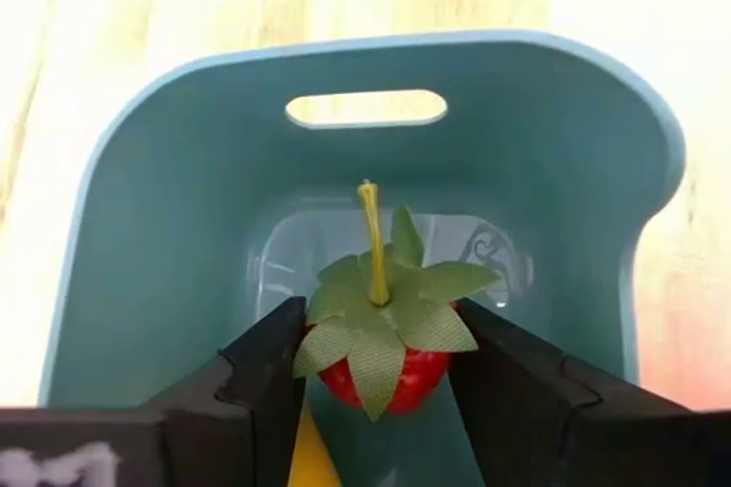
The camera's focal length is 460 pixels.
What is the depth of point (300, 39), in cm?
15.5
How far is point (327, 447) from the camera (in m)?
0.124
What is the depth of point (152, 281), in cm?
10.6
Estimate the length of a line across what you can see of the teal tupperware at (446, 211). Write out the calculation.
True span ~ 10.5 cm
Edges: (72, 230), (667, 200)
Span in pixels = sqrt((667 - 72)**2 + (230 - 200)**2) = 596 px
